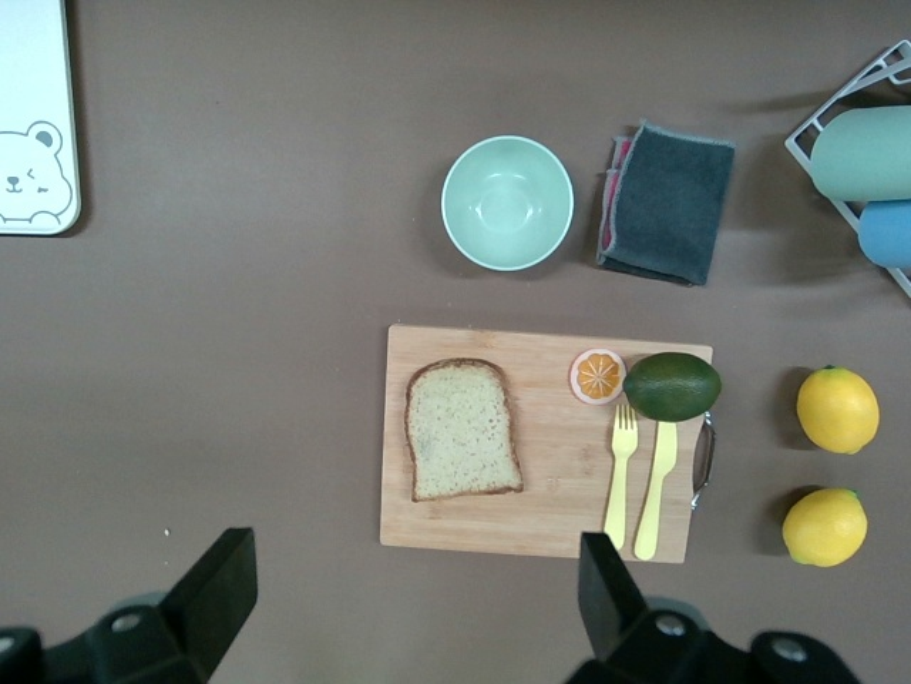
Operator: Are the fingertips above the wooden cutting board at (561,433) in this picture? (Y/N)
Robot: N.
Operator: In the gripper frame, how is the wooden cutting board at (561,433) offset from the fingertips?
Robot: 0.121 metres right; 0.080 metres down; 0.400 metres forward.
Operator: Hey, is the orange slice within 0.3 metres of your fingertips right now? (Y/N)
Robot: N.
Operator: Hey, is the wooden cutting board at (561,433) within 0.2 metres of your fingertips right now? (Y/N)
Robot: N.
